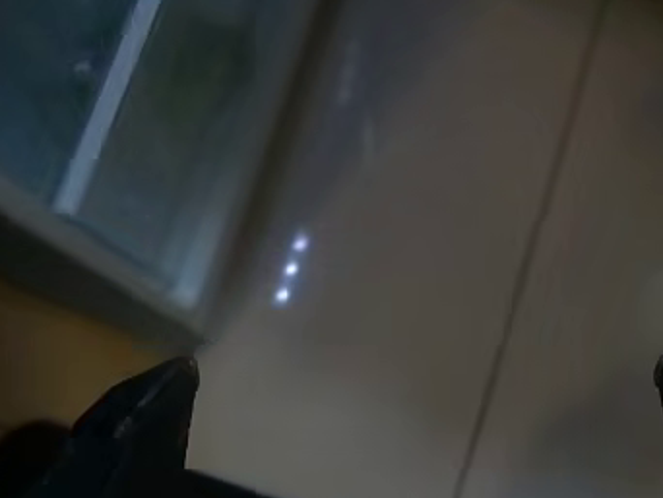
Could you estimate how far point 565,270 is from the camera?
27.59 inches

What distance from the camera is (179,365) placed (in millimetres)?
103

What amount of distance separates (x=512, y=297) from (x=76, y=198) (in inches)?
16.90

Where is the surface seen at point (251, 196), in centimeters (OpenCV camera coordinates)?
(-6.9, -4.5, 69.4)

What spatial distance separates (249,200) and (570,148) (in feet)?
1.001

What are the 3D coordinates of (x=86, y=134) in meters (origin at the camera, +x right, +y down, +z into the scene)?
(-0.114, -0.053, 0.375)

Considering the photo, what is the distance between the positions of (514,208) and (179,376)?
64.2 cm

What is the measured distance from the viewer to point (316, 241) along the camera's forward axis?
0.698 m

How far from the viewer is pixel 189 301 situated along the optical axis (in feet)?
2.021

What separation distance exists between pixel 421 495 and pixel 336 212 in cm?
26.0

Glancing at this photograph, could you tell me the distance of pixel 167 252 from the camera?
23.39 inches

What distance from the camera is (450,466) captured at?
25.65 inches

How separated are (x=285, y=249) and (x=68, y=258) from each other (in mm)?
340

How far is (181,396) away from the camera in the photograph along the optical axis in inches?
3.97

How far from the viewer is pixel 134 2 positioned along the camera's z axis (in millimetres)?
393

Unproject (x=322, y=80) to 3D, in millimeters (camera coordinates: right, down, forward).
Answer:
(-7, -154, 733)

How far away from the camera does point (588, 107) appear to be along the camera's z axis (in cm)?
74.1

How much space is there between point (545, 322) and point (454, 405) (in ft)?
0.370
